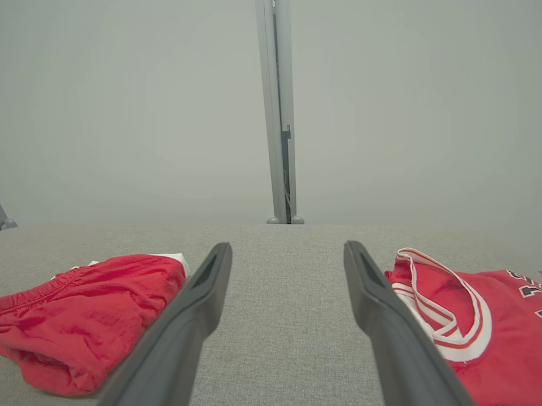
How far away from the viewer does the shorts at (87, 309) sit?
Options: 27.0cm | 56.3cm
27.0cm
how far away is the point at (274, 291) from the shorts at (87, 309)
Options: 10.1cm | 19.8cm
19.8cm
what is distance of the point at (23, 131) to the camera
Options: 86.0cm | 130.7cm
86.0cm
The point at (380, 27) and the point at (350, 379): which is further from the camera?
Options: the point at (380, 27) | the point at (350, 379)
the point at (380, 27)
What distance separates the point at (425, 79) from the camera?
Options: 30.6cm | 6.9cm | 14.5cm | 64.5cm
64.5cm
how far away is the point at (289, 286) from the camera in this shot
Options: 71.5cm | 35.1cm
35.1cm
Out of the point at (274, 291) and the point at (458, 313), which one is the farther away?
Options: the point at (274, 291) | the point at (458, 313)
the point at (274, 291)
